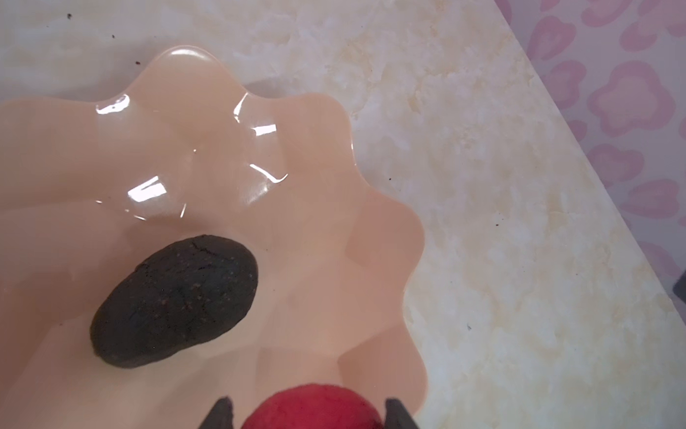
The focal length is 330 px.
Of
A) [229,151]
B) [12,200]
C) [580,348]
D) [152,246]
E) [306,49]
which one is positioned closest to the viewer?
[12,200]

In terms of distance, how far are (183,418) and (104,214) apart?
120 mm

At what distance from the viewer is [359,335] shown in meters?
0.216

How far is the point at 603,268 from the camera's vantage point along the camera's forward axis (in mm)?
419

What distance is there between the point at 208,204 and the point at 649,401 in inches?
19.45

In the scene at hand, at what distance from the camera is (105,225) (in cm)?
18.4

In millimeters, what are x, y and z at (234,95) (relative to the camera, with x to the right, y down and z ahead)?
(-72, -73, 214)

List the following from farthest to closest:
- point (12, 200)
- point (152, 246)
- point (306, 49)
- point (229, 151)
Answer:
point (306, 49)
point (229, 151)
point (152, 246)
point (12, 200)

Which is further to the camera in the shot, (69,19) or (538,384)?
(538,384)

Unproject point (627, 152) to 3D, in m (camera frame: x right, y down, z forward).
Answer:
(0.385, -0.078, 0.499)

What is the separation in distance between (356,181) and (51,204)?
182 mm

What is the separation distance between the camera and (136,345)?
0.492ft

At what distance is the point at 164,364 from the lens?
7.15 inches

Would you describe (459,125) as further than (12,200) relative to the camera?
Yes

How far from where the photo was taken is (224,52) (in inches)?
11.02

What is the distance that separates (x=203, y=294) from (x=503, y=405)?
0.910ft

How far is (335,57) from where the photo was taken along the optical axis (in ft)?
1.100

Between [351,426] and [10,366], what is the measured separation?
16.2 centimetres

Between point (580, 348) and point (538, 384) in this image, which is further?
point (580, 348)

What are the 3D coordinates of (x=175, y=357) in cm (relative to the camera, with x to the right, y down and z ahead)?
(-10.2, 8.1, 18.7)

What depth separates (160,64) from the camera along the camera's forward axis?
0.183 metres

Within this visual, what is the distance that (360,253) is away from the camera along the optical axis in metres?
0.236

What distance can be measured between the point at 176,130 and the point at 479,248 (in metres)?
0.289
